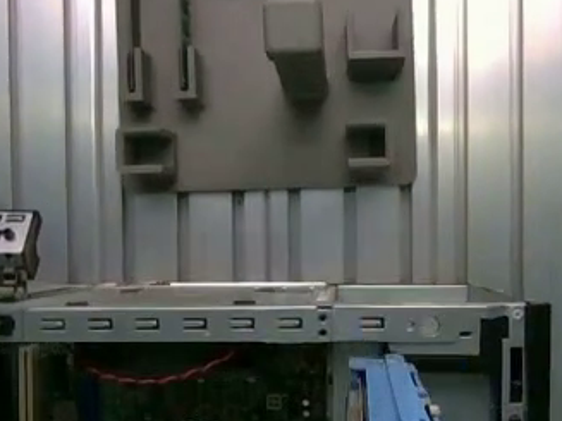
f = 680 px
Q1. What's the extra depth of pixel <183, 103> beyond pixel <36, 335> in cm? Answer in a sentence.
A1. It's 16.8 cm farther away.

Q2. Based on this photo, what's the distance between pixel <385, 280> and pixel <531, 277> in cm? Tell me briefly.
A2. About 10.4 cm apart.

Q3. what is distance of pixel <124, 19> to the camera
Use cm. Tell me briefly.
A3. 48.7 cm.

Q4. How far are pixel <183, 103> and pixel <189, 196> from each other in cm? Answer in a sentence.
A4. The distance is about 6.4 cm.

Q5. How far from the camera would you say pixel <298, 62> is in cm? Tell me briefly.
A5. 37.2 cm from the camera.

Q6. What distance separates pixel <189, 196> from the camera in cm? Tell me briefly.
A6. About 49.2 cm.

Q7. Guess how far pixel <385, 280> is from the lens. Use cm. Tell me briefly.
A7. Looks like 47.6 cm.

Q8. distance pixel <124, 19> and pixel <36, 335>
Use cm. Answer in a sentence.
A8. I'd say 25.0 cm.

